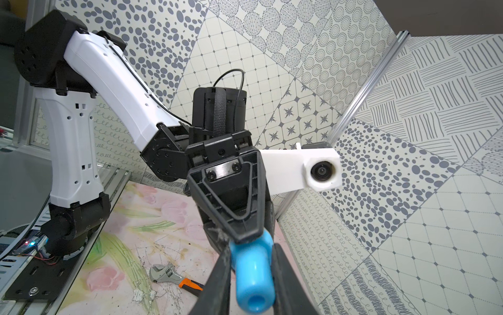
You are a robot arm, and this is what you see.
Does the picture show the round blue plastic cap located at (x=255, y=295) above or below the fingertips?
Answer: below
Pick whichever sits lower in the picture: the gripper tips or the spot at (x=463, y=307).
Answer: the spot at (x=463, y=307)
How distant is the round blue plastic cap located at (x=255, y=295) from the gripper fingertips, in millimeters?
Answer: 22 millimeters
